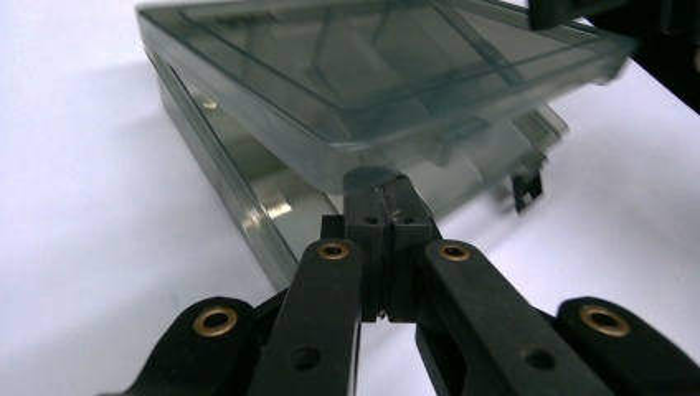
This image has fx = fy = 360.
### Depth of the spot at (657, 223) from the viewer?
Looks like 27.3 centimeters.

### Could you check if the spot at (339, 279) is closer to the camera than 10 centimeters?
Yes.

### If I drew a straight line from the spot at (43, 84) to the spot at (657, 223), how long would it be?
About 40.1 centimeters.

